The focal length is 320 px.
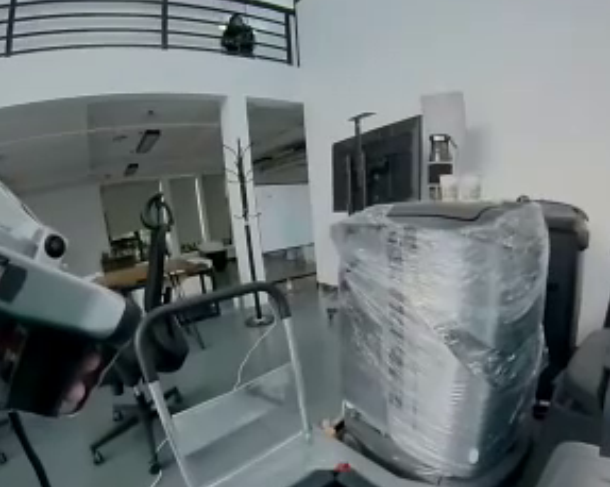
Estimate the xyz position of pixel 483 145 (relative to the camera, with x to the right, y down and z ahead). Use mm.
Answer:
(1297, -772, 2194)

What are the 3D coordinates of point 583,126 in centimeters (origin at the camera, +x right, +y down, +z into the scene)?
(168.8, -81.9, 159.2)

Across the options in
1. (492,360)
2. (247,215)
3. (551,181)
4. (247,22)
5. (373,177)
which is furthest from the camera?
(247,22)

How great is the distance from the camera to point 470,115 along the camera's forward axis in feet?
7.364

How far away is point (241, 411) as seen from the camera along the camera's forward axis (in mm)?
956

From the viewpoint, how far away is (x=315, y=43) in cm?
362.7

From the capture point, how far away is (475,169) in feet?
7.464

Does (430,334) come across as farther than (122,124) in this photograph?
No

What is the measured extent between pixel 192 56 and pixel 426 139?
2.563m

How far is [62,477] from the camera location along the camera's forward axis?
1.140 metres

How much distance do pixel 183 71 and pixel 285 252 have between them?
2.558 m

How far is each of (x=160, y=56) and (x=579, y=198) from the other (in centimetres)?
377.5

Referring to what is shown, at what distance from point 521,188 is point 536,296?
152.3cm

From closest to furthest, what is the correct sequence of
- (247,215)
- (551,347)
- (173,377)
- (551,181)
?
(551,347), (551,181), (173,377), (247,215)

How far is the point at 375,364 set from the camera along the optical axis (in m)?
1.028

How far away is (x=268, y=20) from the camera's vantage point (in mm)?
3760

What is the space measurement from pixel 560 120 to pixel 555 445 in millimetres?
2036

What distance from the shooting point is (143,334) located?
812mm

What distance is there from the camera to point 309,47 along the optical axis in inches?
146.71

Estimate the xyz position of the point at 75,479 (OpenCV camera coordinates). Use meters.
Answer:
(-1.168, 1.076, 1.132)

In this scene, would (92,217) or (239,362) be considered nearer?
(239,362)

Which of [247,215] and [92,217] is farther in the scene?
[92,217]

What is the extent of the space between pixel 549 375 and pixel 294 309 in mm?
2584
